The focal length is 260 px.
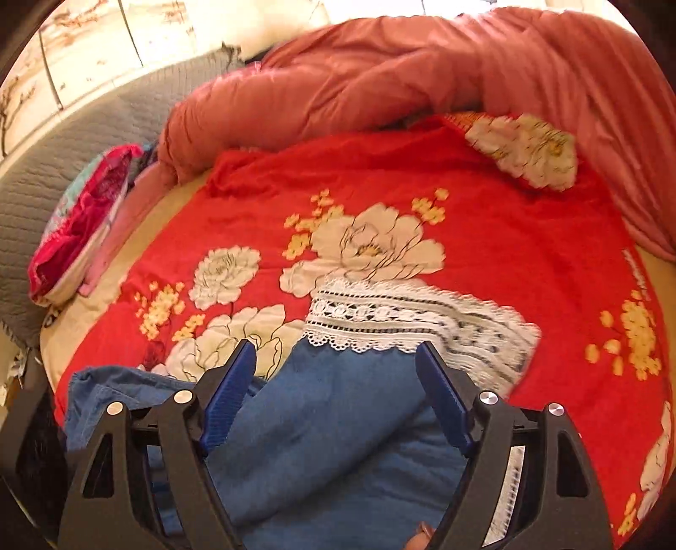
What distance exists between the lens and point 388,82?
314 mm

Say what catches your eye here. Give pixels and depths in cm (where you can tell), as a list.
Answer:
- pink patterned pillow [80, 220]
- rumpled salmon duvet [380, 76]: 31.7 cm
- grey quilted headboard [55, 169]

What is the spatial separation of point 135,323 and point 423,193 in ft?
1.491

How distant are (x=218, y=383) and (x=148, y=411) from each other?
0.100 ft

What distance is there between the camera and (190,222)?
446mm

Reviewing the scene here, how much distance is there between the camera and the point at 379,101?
0.345 metres

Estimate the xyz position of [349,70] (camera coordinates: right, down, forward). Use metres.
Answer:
(0.026, -0.391, 0.373)

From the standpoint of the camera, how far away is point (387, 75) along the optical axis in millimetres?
309

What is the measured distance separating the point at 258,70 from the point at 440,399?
0.679m

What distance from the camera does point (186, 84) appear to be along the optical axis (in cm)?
100.5

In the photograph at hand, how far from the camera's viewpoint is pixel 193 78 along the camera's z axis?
3.398 feet

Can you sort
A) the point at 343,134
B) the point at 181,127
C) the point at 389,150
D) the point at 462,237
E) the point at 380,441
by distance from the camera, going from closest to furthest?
the point at 380,441 → the point at 462,237 → the point at 389,150 → the point at 343,134 → the point at 181,127

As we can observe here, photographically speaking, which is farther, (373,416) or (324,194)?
(324,194)

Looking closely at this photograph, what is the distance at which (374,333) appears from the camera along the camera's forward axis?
0.623 feet

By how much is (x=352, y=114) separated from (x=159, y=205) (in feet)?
2.192

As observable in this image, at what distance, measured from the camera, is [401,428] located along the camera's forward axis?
0.141 metres

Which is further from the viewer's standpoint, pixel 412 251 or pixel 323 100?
pixel 323 100

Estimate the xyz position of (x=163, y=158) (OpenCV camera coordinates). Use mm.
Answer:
(-595, -410, 679)
